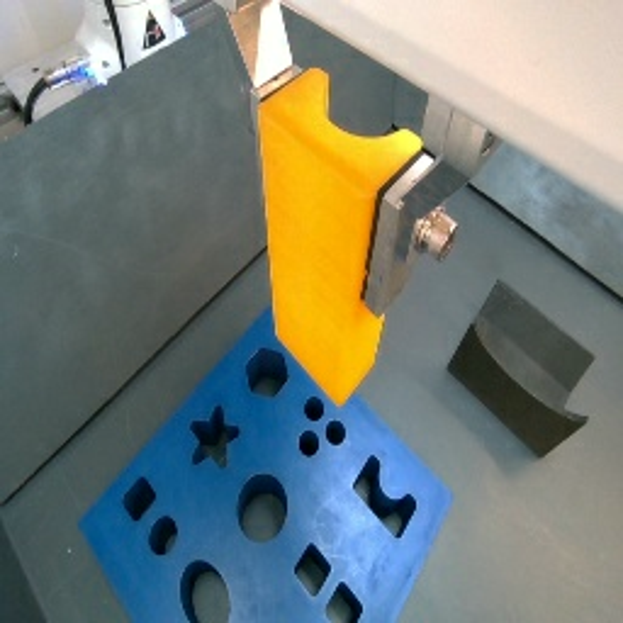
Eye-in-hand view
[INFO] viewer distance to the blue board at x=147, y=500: 354 millimeters
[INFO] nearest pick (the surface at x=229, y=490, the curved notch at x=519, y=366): the surface at x=229, y=490
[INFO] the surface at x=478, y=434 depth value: 413 millimeters
